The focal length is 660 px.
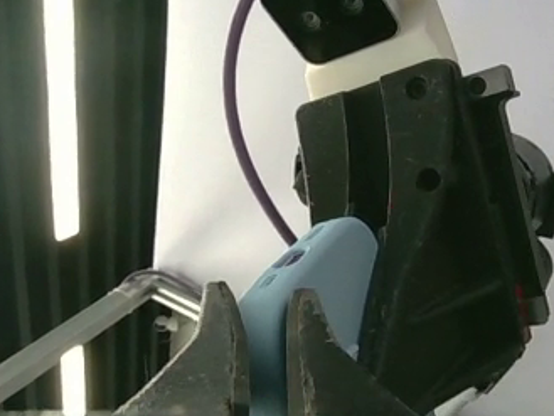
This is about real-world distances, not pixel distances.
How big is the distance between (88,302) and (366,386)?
2838mm

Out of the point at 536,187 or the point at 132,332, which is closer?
the point at 536,187

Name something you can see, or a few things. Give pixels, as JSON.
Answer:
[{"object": "case", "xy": [303, 285]}]

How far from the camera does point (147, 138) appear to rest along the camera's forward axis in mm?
2776

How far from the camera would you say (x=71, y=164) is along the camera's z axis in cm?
244.5

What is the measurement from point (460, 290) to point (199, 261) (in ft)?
2.781

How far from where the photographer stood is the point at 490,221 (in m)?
0.212

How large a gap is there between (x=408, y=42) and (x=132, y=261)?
9.280ft

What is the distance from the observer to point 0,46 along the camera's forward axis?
2030 millimetres

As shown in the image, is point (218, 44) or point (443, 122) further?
point (218, 44)

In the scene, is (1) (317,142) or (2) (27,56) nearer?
(1) (317,142)

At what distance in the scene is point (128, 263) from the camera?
2947 mm

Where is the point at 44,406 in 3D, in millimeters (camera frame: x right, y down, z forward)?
(-1016, 870, 2867)

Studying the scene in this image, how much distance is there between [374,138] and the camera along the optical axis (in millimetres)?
234

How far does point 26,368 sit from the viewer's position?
866 millimetres

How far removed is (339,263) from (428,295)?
3.4 centimetres

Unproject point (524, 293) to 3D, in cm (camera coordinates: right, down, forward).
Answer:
(8.4, 2.9, 22.2)

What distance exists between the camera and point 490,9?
2.151 feet
